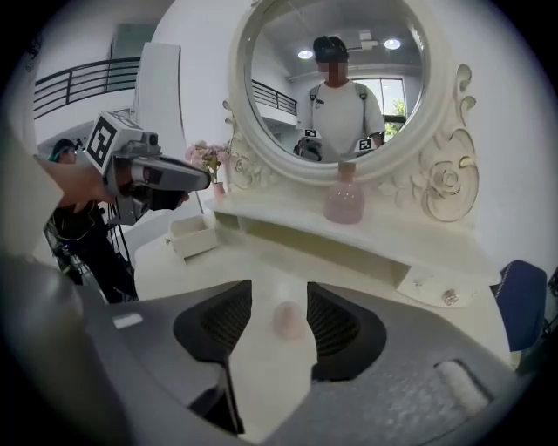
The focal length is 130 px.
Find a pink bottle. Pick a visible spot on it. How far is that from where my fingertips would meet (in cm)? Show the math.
Where the fingertips would meet: at (271, 281), depth ≈ 10.7 cm
Pink bottle: at (344, 201), depth ≈ 21.0 cm
Forward = object depth - fingertip depth = 21.0 - 10.7 = 10.3 cm
Right of the fingertips ≈ 11.9 cm
Down from the fingertips ≈ -8.4 cm
Distance = √(forward² + right² + down²) = √(10.3² + 11.9² + (-8.4)²) = 17.8 cm
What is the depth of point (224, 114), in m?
0.367
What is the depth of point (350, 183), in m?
0.207
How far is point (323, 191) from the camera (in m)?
0.290
